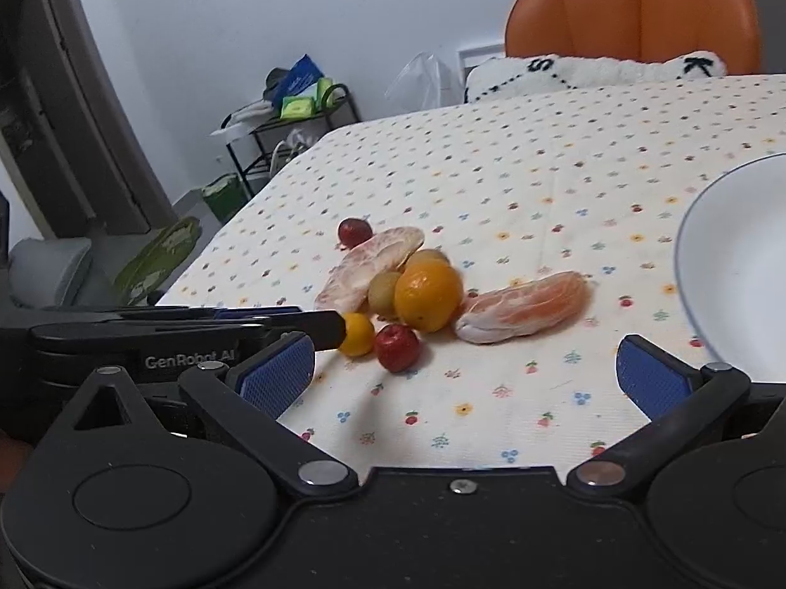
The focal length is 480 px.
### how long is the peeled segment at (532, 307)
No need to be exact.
7 cm

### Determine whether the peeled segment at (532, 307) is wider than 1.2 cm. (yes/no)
yes

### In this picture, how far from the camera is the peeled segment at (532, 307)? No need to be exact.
23 cm

